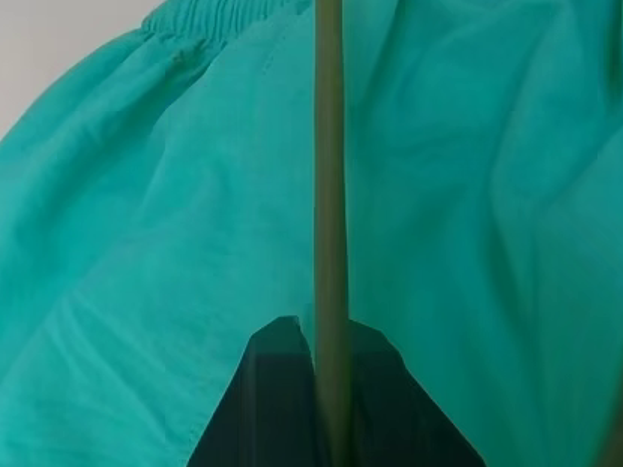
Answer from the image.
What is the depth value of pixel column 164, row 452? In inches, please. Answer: About 5.4 inches.
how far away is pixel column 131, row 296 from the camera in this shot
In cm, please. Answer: About 15.7 centimetres.
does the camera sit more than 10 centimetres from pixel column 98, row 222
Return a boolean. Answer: True
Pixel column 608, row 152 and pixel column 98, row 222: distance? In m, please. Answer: About 0.157 metres.
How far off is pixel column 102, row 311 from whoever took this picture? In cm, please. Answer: About 15.7 centimetres.
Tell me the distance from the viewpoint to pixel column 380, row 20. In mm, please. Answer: About 172 millimetres.
